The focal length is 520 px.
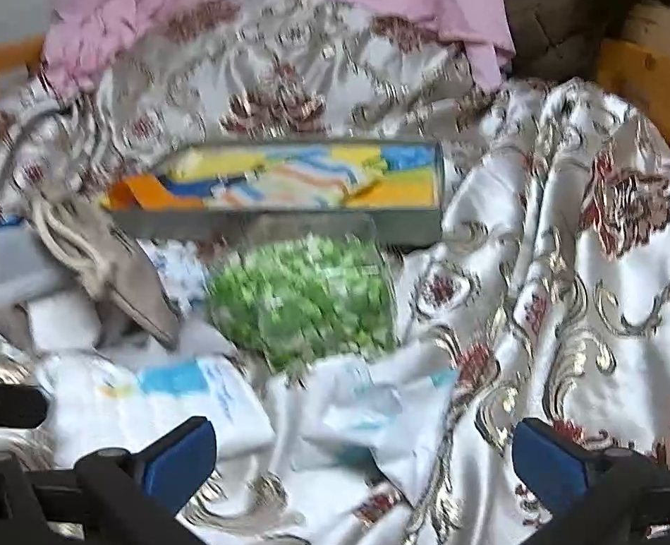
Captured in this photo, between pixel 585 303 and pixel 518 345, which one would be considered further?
pixel 585 303

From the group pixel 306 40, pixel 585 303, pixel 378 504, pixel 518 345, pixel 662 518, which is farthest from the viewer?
pixel 306 40

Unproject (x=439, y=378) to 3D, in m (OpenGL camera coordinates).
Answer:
(0.055, -0.055, -0.266)

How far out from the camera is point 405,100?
777 mm

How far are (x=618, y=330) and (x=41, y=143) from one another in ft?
2.283

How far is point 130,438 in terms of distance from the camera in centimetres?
24.0

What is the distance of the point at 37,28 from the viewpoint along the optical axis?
49.60 inches

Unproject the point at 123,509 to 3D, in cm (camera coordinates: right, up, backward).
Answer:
(-3.3, -3.5, -6.9)

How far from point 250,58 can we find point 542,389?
706 mm

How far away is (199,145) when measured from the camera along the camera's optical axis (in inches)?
28.02

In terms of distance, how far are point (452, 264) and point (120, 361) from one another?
26.9cm

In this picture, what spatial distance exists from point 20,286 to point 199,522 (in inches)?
8.57

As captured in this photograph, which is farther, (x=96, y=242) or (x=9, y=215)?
(x=9, y=215)

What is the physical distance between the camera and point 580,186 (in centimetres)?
45.9

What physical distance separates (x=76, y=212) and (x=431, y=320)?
0.839 ft

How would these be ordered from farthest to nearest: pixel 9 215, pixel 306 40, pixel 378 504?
pixel 306 40 → pixel 9 215 → pixel 378 504

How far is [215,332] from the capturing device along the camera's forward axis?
0.370 meters

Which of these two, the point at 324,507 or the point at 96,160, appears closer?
the point at 324,507

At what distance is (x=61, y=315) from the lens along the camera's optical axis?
34.0 centimetres

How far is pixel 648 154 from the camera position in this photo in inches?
19.59

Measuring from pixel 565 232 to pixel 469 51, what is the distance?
22.83 inches

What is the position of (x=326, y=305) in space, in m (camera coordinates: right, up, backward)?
(-0.005, -0.021, -0.341)

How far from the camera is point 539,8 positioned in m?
0.778
